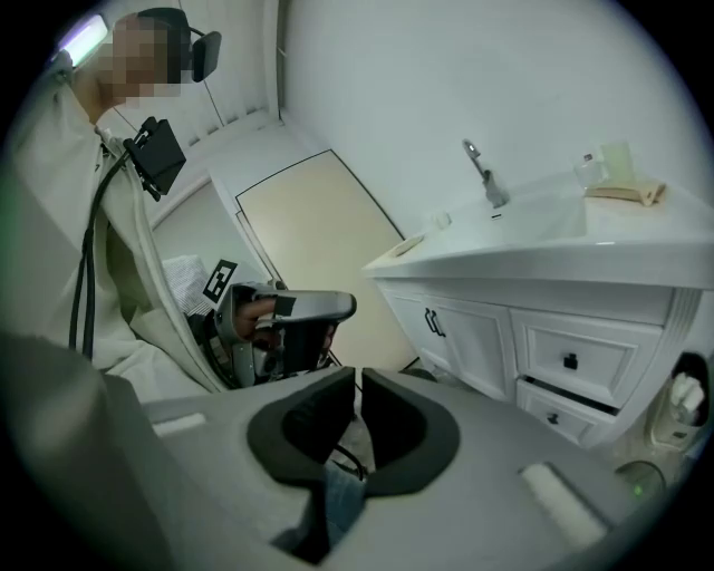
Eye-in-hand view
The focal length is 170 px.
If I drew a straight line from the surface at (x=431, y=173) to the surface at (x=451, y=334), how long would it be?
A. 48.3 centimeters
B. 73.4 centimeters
B
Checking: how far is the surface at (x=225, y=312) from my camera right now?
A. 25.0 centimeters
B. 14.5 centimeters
B
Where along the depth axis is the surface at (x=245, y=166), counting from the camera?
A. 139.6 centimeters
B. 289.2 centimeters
A
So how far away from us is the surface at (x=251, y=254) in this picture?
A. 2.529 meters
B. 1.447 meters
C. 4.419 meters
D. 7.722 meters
B
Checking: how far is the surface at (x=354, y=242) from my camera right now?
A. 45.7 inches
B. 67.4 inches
A
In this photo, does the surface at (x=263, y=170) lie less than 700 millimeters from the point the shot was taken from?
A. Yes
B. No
B
